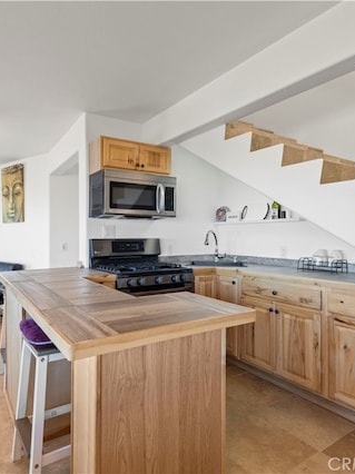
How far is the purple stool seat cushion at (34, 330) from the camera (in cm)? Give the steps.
Opposite edges: (23, 319), (46, 346)
Actual size ≈ 17.9 cm
Apparent size = √((46 − 23)² + (346 − 319)²) = 35 px
Focal length ≈ 310 px
Depth = focal length × actual size ÷ apparent size = 310 × 17.9 ÷ 35 = 158.5 cm
